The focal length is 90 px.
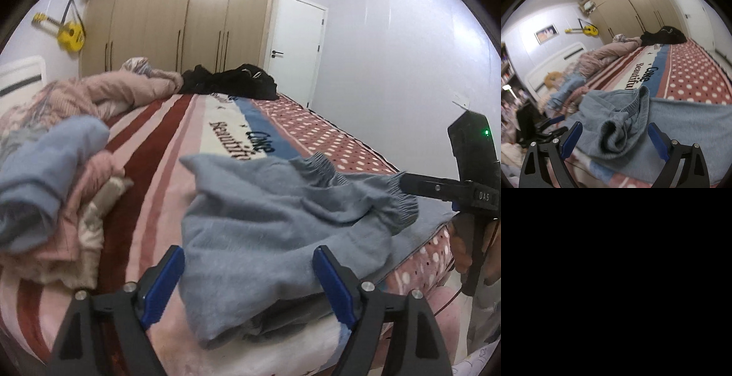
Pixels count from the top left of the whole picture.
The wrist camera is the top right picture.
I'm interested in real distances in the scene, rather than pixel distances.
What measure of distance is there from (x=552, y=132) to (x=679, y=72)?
0.457 metres

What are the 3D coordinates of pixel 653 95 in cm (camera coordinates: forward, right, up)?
(25.8, 12.0, 0.9)

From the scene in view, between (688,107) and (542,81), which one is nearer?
(688,107)

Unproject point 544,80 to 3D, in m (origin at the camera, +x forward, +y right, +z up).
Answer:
(1.130, -1.173, 0.293)

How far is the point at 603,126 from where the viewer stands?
0.468 ft

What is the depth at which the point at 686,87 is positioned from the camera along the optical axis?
20.3 centimetres

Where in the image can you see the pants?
[681,118]

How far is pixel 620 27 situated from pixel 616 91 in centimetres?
216.6

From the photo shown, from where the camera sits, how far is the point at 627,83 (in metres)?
0.393

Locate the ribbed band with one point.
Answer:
[643, 101]

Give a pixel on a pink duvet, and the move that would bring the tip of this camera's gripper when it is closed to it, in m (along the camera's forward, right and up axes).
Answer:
(605,58), offset (0.776, -0.101, 0.478)

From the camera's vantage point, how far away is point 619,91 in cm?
28.4

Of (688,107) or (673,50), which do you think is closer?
(688,107)

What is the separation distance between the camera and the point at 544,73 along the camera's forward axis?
1140 mm

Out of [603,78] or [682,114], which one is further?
[603,78]

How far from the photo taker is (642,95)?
0.222 meters

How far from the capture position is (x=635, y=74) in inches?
17.12

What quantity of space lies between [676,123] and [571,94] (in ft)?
1.425

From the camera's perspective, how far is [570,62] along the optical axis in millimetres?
1500

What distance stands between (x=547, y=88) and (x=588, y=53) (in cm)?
94.3
